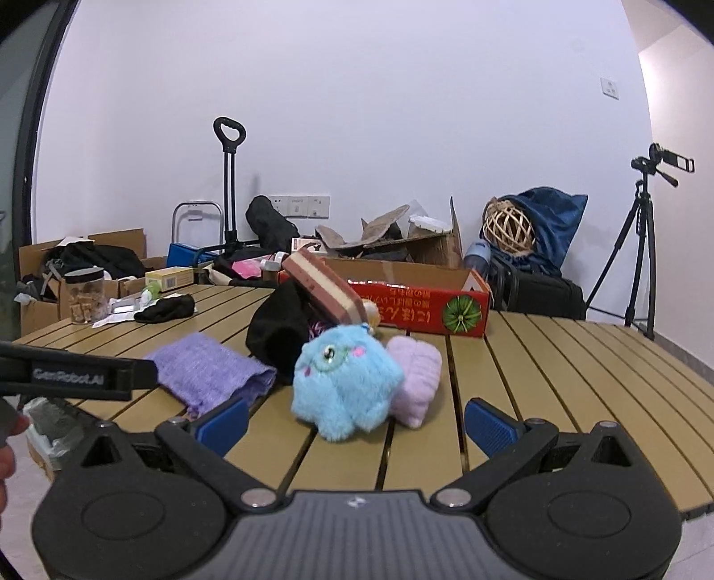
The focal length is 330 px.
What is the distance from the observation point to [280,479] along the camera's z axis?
19.9cm

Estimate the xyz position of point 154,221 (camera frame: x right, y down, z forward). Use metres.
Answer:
(-1.025, -0.504, 1.381)

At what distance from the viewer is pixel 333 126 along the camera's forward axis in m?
1.14

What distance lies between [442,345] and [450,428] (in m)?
0.20

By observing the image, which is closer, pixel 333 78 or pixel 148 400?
pixel 148 400

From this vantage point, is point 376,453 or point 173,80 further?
point 173,80

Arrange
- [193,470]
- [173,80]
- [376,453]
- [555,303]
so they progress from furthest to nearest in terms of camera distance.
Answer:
[173,80] → [555,303] → [376,453] → [193,470]

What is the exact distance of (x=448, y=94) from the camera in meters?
1.02

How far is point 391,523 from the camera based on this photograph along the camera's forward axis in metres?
0.05

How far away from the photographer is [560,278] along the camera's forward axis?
862 mm

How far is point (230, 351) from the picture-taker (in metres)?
0.32

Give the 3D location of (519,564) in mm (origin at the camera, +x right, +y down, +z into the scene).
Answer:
(25, 37, 36)

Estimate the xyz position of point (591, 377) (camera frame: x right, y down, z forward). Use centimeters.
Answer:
(30.3, 7.3, 35.1)

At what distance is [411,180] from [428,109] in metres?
0.30

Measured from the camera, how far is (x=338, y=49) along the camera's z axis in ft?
3.35

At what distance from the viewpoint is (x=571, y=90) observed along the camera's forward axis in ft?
2.92

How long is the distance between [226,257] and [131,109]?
1.28 meters

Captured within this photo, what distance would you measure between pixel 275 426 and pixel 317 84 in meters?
1.34

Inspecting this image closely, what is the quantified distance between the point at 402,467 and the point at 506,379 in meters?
0.20

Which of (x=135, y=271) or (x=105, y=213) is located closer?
(x=135, y=271)

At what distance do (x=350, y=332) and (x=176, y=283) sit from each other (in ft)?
2.13

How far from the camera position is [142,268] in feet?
3.82

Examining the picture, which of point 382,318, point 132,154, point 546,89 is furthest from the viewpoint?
point 132,154
